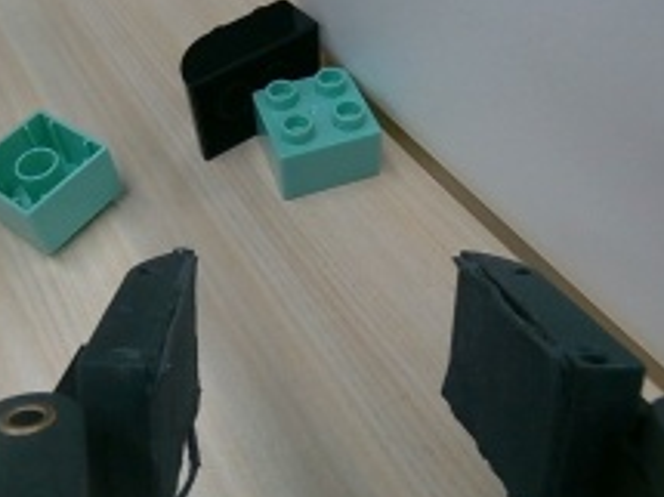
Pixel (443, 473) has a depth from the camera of 6.2 inches.
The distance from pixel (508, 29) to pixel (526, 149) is 1.2 inches.
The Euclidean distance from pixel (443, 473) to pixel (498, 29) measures 4.0 inches.
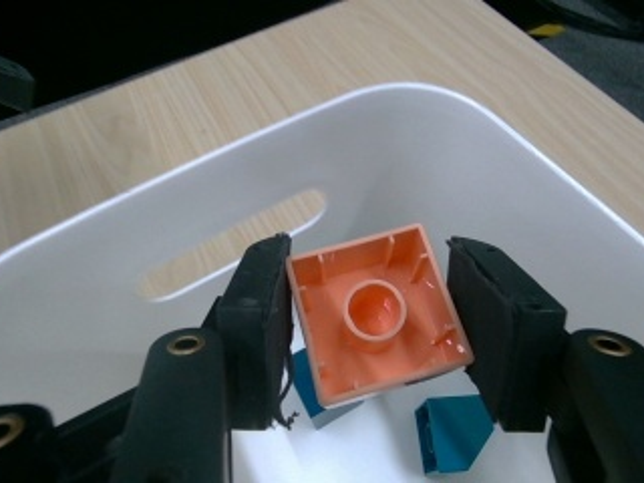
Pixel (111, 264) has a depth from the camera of 5.8 inches.
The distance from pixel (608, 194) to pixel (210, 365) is 12.8 inches.
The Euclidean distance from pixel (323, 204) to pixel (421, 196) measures 5.0 inches.
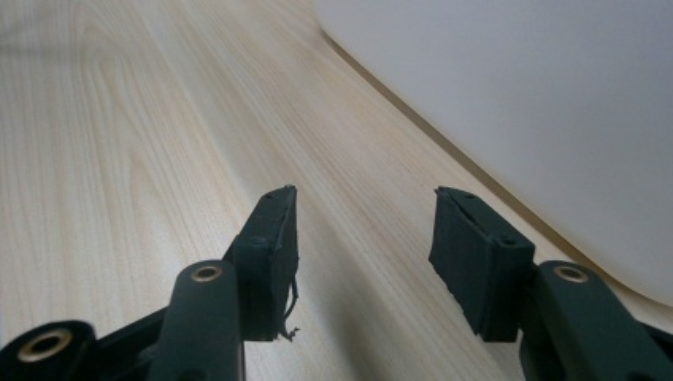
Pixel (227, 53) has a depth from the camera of 8.8 inches.
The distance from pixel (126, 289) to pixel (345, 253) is 3.6 inches.
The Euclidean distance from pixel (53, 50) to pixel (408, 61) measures 10.2 inches.
